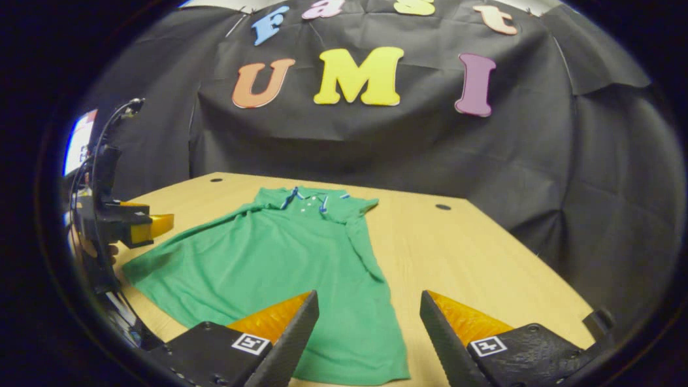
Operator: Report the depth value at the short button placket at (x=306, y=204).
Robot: Around 544 millimetres.
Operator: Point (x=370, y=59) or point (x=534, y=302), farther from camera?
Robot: Point (x=370, y=59) sits farther back.
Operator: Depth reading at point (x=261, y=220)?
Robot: Depth: 440 millimetres.
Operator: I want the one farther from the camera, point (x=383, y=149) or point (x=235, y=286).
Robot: Point (x=383, y=149), it's more distant.
